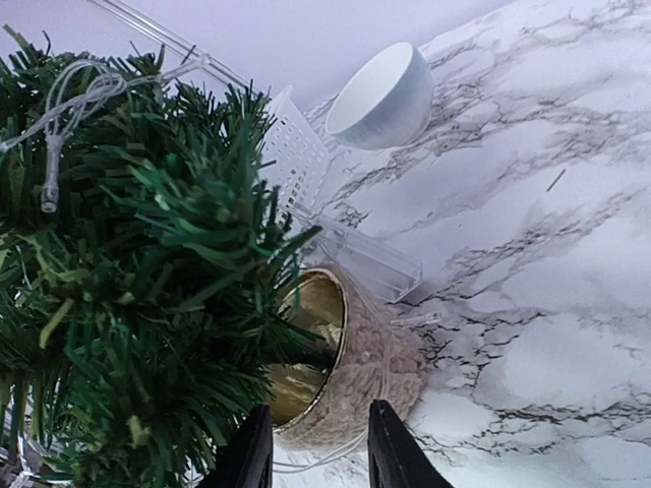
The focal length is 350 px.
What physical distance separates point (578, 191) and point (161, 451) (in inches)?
8.48

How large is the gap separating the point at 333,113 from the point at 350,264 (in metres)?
0.206

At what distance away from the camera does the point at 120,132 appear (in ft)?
0.295

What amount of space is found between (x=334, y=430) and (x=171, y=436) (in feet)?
0.292

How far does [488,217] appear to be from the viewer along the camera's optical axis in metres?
0.203

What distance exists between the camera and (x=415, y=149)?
310 millimetres

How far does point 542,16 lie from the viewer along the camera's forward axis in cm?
23.5

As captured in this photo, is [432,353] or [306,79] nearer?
[432,353]

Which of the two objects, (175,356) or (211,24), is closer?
(175,356)

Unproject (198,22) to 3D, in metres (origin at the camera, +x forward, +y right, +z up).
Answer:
(0.622, -0.253, 0.468)

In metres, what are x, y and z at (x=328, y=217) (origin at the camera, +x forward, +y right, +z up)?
(0.386, 0.012, 0.027)

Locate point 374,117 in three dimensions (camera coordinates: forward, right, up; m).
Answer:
(0.270, 0.047, 0.100)

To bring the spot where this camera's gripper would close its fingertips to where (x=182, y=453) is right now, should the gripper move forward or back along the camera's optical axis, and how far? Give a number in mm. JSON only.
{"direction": "back", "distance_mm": 21}

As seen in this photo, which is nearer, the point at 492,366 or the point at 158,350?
the point at 158,350

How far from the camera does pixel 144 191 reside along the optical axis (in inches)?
3.36

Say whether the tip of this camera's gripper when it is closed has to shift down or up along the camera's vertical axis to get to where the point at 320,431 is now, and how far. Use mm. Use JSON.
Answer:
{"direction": "down", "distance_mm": 33}

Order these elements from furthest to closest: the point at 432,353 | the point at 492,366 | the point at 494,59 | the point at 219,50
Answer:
the point at 219,50 > the point at 494,59 > the point at 432,353 > the point at 492,366

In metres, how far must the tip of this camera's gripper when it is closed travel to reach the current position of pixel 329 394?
0.047

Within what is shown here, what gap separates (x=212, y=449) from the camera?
7.8 centimetres

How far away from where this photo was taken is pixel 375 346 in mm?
155

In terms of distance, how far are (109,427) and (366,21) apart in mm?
547

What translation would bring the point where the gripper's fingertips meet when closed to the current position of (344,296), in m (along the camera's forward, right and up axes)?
(0.075, 0.012, 0.025)

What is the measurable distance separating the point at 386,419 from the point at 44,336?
93mm

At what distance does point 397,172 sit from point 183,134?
251 mm

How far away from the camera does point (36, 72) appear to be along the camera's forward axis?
0.083 metres

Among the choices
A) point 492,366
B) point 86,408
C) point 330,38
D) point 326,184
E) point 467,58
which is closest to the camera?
point 86,408

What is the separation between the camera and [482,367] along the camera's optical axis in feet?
0.518
